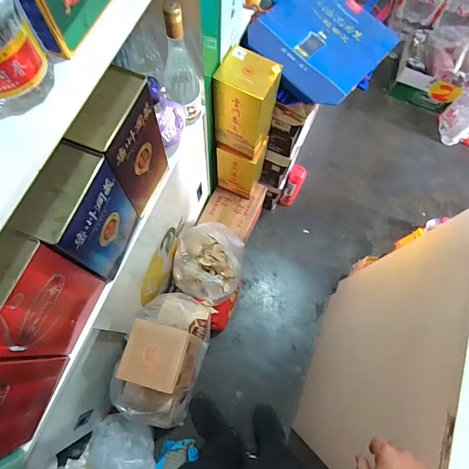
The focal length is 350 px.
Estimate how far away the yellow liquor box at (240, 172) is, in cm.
122.6
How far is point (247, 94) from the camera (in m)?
0.88
